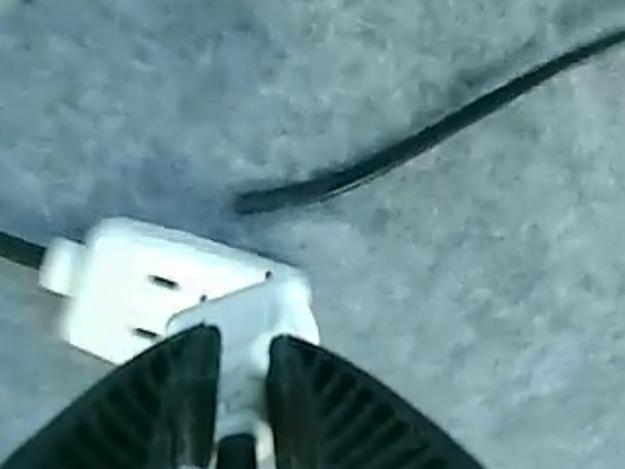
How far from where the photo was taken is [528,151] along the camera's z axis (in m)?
0.239

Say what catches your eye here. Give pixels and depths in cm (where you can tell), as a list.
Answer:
- white plug (272,311)
- outlet socket (135,282): 20.6 cm

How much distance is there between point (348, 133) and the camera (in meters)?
0.228

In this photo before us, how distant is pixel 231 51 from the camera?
0.219 m

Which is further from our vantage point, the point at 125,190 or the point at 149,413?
the point at 125,190

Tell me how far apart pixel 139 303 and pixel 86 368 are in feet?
0.096

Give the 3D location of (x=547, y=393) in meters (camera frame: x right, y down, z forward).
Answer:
(0.064, 0.043, 0.250)

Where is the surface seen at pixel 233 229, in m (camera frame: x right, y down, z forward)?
(-0.020, -0.001, 0.225)

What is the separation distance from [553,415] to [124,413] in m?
0.169

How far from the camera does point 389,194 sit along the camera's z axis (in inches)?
9.15

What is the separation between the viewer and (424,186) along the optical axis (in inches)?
9.21

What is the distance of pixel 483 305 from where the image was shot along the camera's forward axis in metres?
0.242

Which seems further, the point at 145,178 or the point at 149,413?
the point at 145,178

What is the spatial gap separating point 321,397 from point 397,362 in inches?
4.93

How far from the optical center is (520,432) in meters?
0.249

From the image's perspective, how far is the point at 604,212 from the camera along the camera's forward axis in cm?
24.6

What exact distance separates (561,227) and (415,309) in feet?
0.152
